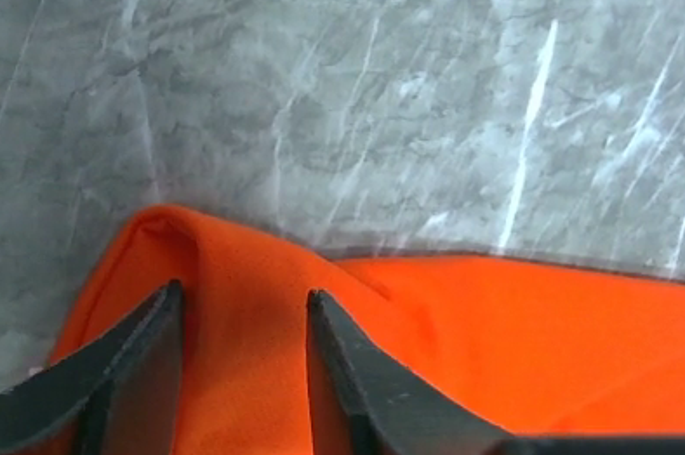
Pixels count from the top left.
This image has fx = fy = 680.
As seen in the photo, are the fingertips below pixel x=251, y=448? No.
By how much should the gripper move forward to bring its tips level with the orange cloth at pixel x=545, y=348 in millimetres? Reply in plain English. About 35 mm.
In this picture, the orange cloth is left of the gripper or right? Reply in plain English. Easy: right.
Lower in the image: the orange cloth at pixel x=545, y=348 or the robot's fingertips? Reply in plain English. The orange cloth at pixel x=545, y=348 is lower in the image.
